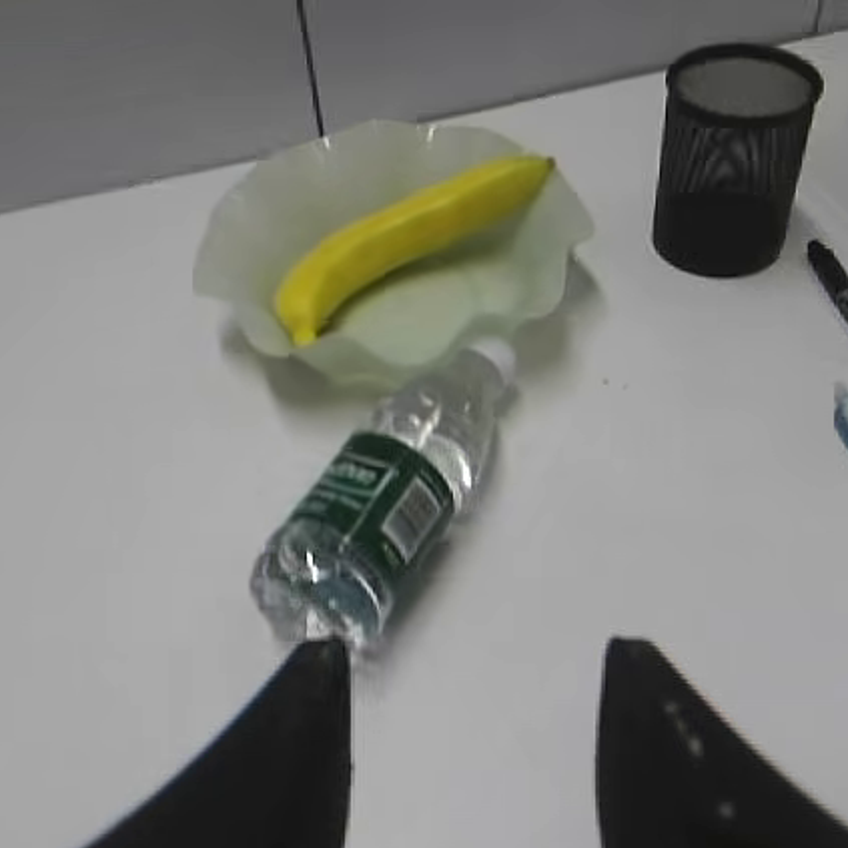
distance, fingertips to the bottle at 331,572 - 26 cm
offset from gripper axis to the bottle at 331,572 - left 5 cm and down 11 cm
